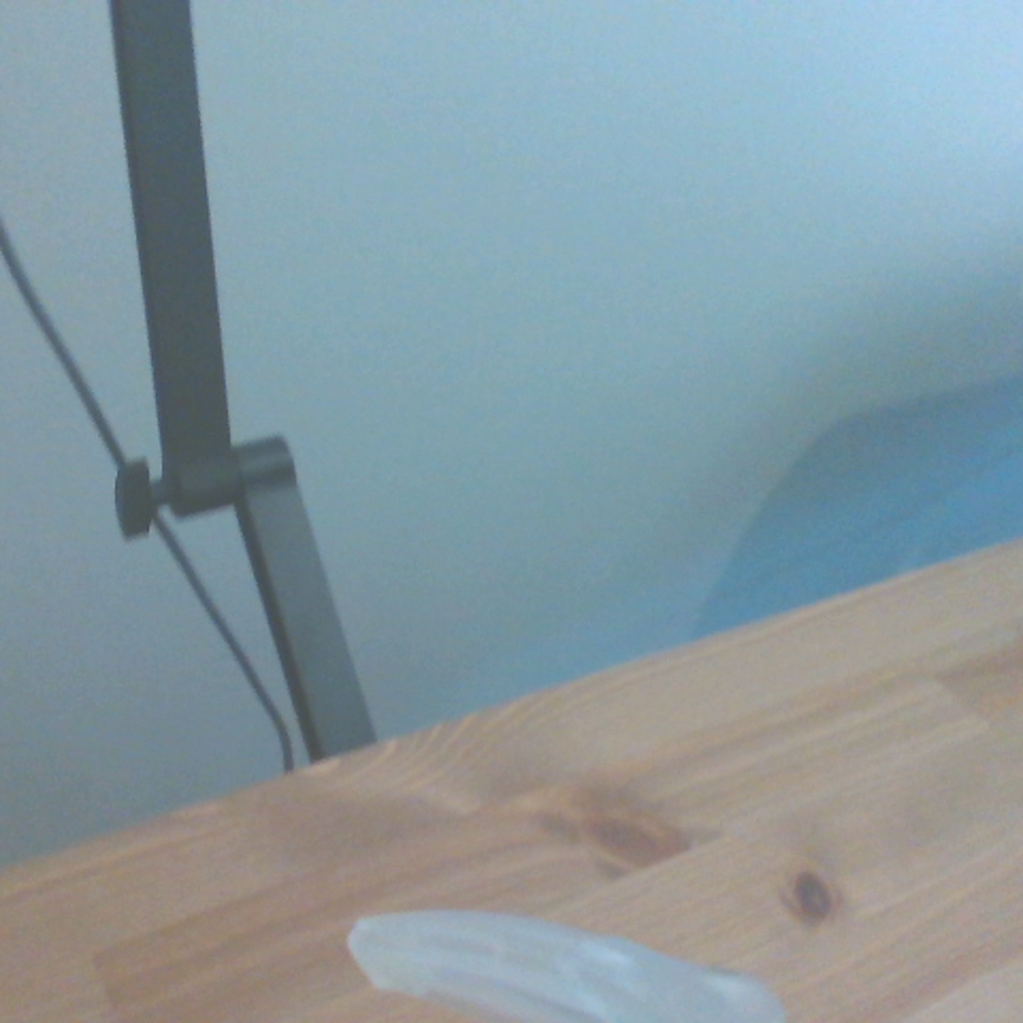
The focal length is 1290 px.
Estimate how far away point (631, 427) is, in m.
0.87
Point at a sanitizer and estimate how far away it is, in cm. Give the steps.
Position in the image: (561, 979)
Endpoints: (355, 955), (767, 989)
Apparent span = sqrt((767 - 355)^2 + (989 - 955)^2) = 413 px
Real span: about 12.5 cm
Distance = focal length * real span / apparent span = 1290 * 12.5 / 413 = 39.0 cm
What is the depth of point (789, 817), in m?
0.45
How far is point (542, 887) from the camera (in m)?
0.41
